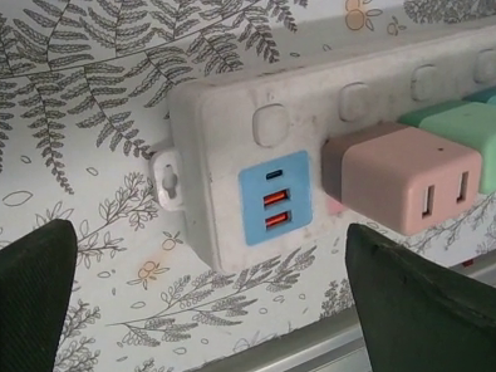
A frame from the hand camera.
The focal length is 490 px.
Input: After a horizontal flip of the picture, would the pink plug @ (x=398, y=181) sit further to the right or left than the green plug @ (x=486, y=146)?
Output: right
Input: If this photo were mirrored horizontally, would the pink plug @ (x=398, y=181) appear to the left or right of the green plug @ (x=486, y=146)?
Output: right
